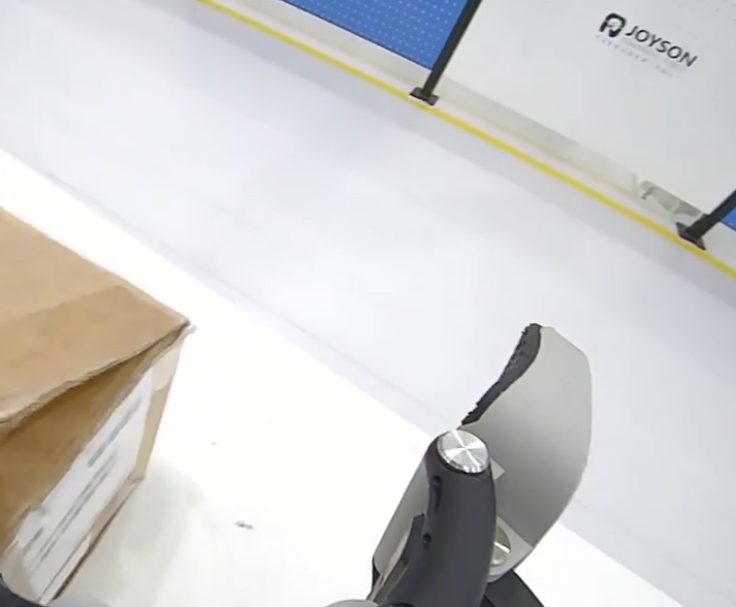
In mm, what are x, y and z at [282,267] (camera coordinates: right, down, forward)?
(-267, -103, 1467)

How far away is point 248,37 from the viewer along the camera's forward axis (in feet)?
8.227

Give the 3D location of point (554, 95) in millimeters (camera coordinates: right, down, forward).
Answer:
(888, -1011, 2636)

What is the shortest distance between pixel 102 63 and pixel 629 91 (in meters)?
2.363

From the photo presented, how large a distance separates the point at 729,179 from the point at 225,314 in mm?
2939

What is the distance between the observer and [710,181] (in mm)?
2672

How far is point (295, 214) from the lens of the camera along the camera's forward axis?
1668 mm

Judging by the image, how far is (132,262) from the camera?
39.5 centimetres

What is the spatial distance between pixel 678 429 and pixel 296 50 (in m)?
2.405

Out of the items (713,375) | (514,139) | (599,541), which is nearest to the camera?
(599,541)

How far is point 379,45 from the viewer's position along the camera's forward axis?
2711mm

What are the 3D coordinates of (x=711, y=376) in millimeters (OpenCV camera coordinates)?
(1254, 271, 2083)

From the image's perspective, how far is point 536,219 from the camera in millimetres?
2363

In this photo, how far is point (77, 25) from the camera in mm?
1933

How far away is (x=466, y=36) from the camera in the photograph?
8.444ft

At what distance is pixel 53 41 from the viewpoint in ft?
5.813

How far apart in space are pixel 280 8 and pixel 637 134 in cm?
195.7

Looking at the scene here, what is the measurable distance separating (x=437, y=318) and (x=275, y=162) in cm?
82.2

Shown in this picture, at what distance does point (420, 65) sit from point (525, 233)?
1145 mm

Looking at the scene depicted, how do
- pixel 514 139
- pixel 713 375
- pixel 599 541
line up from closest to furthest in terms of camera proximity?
pixel 599 541
pixel 713 375
pixel 514 139

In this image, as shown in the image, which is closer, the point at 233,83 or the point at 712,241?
the point at 233,83

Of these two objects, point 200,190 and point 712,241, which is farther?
point 712,241

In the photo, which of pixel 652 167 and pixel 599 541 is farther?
pixel 652 167
